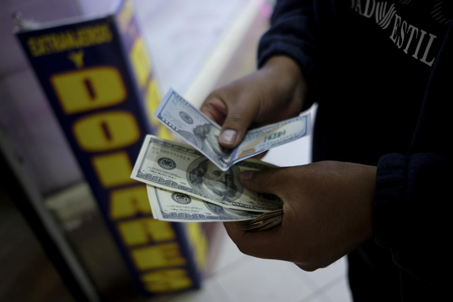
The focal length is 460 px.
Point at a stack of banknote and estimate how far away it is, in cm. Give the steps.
Location: (210, 168)
Edge pixels: (136, 160), (272, 167)
Size in the image = sqrt((272 - 136)^2 + (167 - 160)^2) = 136 px
True size: about 13.3 cm
Depth = focal length * true size / size in the image = 460 * 13.3 / 136 = 45.0 cm
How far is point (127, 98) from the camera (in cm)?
64.1
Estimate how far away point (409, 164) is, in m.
0.34
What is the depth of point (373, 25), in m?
0.42
